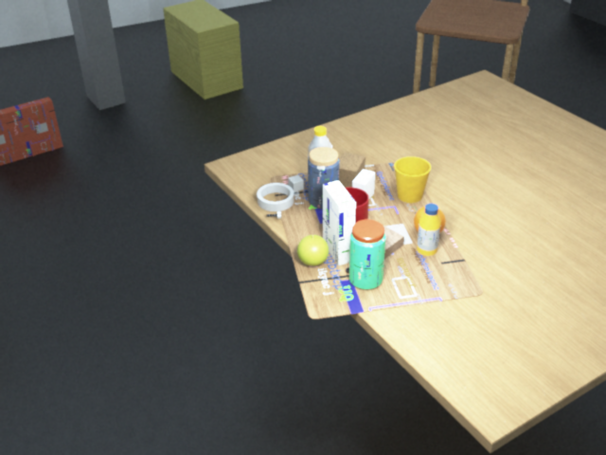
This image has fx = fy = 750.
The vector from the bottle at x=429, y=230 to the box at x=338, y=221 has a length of 0.22 m.
